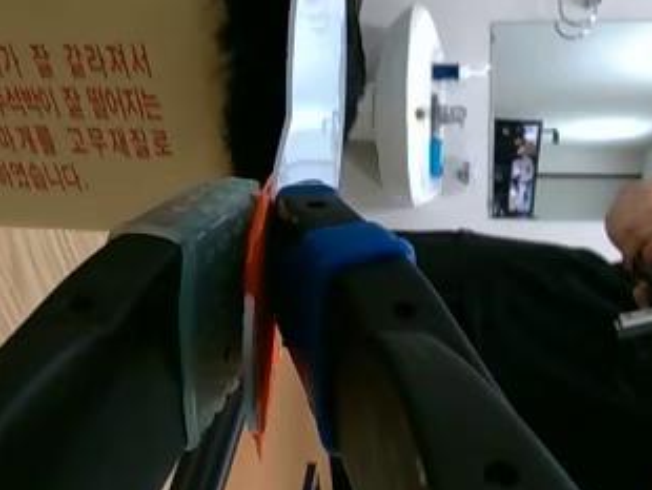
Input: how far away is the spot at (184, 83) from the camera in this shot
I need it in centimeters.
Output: 15cm
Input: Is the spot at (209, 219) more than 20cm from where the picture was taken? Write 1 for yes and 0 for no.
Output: 0
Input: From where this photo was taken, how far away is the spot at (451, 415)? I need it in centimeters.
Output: 7cm
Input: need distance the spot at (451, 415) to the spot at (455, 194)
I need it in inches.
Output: 97in
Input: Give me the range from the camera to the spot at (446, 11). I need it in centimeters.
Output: 245cm
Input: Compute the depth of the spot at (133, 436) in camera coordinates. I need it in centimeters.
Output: 9cm
